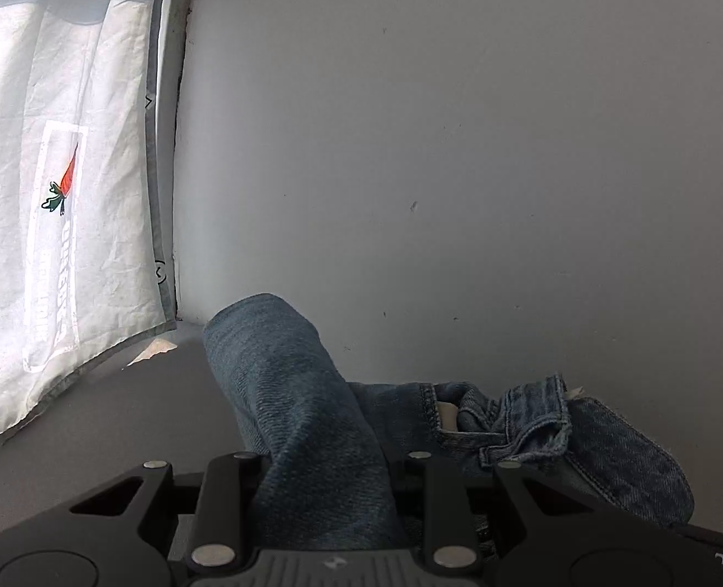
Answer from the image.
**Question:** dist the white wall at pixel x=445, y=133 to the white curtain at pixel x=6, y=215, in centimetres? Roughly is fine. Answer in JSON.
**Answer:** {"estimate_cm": 34}

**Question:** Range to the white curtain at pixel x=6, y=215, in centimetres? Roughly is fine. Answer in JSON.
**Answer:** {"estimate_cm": 23}

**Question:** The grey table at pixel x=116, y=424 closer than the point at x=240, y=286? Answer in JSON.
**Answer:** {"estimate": true}

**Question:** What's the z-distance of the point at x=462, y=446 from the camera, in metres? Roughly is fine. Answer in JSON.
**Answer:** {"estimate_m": 0.17}

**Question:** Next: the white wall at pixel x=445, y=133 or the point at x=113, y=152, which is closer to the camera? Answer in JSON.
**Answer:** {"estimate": "white wall at pixel x=445, y=133"}

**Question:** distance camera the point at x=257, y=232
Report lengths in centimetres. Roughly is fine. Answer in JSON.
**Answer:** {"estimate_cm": 34}

